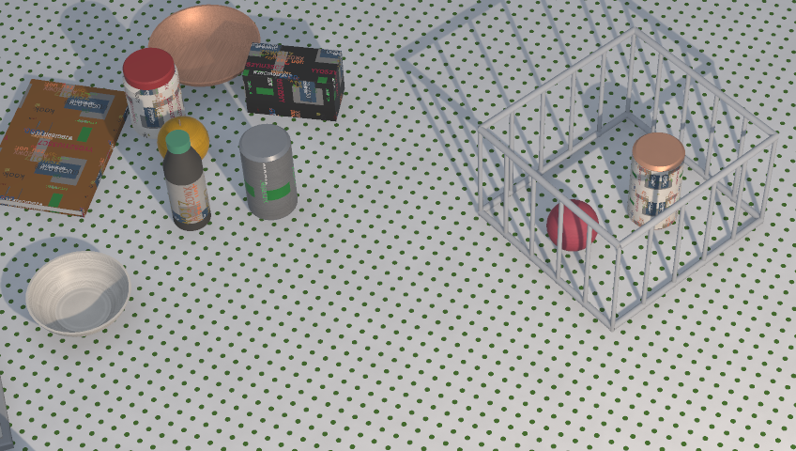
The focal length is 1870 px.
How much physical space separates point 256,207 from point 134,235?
165 mm

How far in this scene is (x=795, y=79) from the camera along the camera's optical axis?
8.469 feet

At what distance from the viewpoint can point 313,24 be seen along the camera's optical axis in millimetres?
2685

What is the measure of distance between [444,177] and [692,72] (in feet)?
1.176

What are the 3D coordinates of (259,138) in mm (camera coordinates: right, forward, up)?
(-176, 2381, 110)

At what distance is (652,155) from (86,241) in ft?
2.426

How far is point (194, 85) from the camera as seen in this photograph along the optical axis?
2576mm

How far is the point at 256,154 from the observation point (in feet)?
7.755

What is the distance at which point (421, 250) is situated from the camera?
7.911 ft

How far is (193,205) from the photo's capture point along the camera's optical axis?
240.9 cm

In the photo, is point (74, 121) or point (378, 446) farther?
point (74, 121)

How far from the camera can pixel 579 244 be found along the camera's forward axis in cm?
236.4

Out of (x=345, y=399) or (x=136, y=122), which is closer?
(x=345, y=399)

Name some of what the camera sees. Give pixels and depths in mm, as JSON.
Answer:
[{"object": "ball", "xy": [571, 226], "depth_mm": 2352}, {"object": "bowl", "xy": [78, 293], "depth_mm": 2382}]

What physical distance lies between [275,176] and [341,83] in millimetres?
239

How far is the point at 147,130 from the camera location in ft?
8.313

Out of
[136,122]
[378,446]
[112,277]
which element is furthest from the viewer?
[136,122]

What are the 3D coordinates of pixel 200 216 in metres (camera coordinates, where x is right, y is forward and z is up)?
(-0.257, 2.431, 0.012)
